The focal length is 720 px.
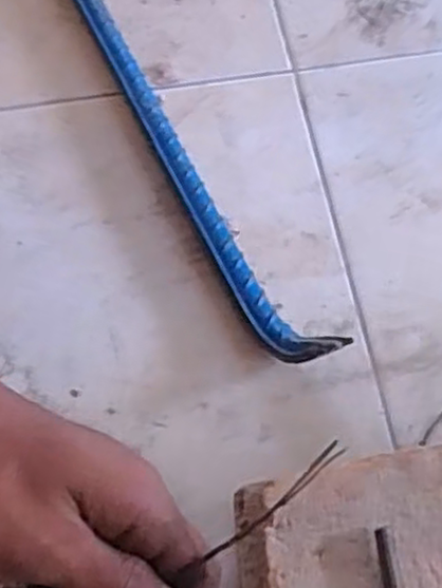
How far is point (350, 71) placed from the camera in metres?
0.568

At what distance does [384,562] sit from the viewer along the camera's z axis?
1.123 feet

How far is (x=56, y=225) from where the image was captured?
531 millimetres

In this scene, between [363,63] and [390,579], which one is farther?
[363,63]

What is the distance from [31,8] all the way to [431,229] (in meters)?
0.382

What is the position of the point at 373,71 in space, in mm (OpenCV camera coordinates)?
(125, -184, 567)

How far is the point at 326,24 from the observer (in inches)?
23.07

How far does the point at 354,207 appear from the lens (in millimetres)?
524

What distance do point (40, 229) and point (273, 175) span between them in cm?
17.0

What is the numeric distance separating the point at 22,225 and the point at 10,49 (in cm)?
16.4

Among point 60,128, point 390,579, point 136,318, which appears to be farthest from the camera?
point 60,128

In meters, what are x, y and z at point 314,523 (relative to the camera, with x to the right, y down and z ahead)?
(0.045, 0.104, 0.357)

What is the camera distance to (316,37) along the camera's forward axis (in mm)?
583

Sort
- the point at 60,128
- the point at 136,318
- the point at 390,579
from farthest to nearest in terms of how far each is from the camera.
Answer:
the point at 60,128
the point at 136,318
the point at 390,579

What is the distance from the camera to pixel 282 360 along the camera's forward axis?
47.1 cm

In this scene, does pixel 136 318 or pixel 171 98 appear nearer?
pixel 136 318

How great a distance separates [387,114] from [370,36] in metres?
0.085

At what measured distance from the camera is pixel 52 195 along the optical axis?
0.540m

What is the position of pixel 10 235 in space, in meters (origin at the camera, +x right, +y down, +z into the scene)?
(-0.145, -0.043, 0.527)

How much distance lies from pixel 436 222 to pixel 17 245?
0.975 ft

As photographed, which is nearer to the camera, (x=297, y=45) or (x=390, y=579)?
(x=390, y=579)

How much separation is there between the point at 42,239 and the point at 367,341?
0.236 meters

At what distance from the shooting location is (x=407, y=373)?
0.477 metres
